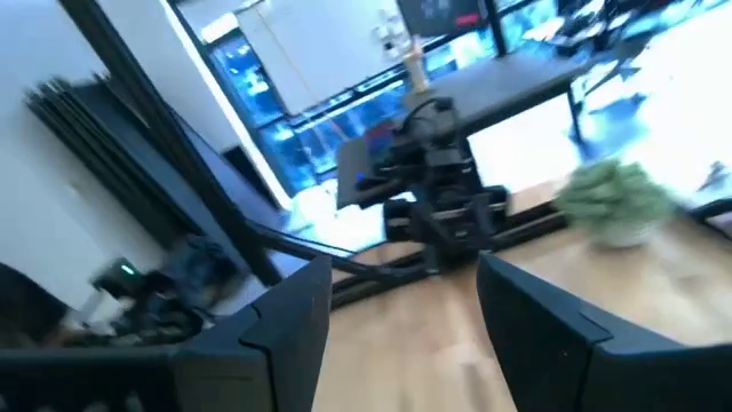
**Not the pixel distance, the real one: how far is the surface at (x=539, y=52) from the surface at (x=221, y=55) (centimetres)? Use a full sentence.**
The distance separating the surface at (x=539, y=52) and the surface at (x=221, y=55) is roughly 289 centimeters.

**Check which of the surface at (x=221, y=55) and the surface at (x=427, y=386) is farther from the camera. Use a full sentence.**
Between the surface at (x=221, y=55) and the surface at (x=427, y=386), the one lying at greater depth is the surface at (x=221, y=55).

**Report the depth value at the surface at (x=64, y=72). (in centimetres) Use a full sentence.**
Seen from the camera, the surface at (x=64, y=72) lies at a depth of 241 centimeters.

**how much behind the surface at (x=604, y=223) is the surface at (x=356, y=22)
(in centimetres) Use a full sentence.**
The depth of the surface at (x=356, y=22) exceeds that of the surface at (x=604, y=223) by 233 centimeters.

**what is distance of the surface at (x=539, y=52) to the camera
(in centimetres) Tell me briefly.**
The scene depth at the surface at (x=539, y=52) is 126 centimeters.

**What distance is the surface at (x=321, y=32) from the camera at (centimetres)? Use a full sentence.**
The photo places the surface at (x=321, y=32) at a depth of 297 centimeters.

